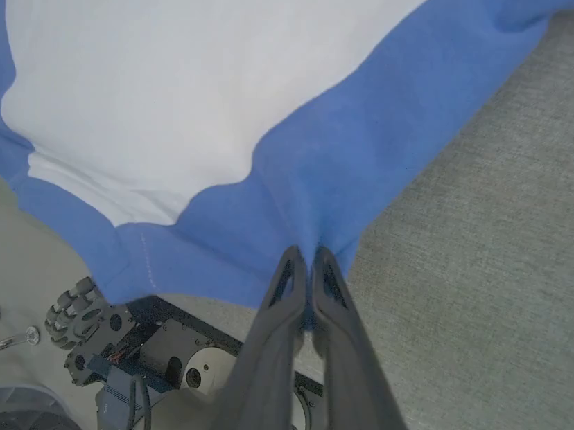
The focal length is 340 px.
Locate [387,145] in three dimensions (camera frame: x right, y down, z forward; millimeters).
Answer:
(35, -24, 117)

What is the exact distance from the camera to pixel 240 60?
157 mm

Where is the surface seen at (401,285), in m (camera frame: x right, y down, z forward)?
(0.047, 0.029, 0.138)

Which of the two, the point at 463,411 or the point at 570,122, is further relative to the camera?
the point at 463,411

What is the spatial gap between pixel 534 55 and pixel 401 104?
49mm

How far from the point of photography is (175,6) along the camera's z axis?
173 mm

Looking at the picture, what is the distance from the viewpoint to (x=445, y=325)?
0.432 feet

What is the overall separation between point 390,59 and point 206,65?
0.089 m

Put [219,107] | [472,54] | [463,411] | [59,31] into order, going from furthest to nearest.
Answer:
1. [59,31]
2. [219,107]
3. [463,411]
4. [472,54]

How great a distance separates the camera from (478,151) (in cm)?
12.4

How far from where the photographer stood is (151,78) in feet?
0.589

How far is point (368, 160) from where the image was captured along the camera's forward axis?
11.7 centimetres

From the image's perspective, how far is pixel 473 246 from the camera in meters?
0.126

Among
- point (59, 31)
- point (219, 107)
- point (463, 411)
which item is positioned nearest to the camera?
point (463, 411)

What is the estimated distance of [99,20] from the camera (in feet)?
0.641

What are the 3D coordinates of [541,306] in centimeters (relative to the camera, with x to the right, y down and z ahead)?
(9.1, 3.3, 11.8)

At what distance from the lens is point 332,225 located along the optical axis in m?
0.114

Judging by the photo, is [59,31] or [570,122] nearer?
[570,122]

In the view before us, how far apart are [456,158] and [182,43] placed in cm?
13.8

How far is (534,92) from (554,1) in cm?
2.8

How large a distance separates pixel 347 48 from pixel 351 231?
72 millimetres

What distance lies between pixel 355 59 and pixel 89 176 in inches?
6.14

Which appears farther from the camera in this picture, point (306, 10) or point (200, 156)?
point (200, 156)
